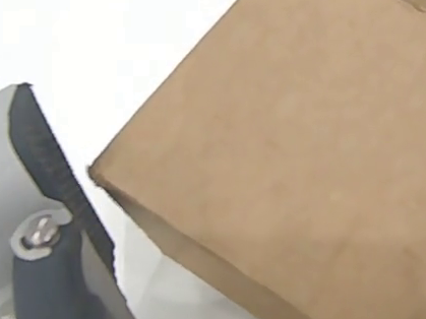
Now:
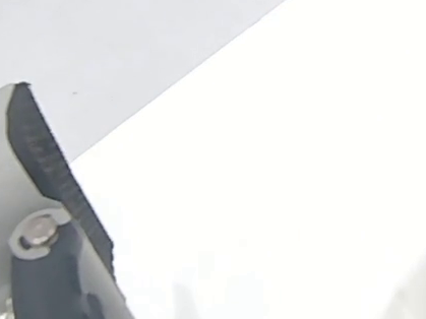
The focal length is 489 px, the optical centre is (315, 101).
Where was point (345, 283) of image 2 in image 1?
out of view
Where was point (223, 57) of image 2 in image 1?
out of view
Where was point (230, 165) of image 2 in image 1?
out of view
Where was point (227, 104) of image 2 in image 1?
out of view
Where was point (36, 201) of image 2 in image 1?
on the gripper
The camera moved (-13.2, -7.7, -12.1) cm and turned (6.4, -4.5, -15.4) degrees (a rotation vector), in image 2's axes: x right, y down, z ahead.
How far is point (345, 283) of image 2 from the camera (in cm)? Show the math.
Same point in image 1: out of view, so can't triangulate
Estimated depth ≈ 28.8 cm
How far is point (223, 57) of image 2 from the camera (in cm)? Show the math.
Same point in image 1: out of view, so can't triangulate
Estimated depth ≈ 36.1 cm
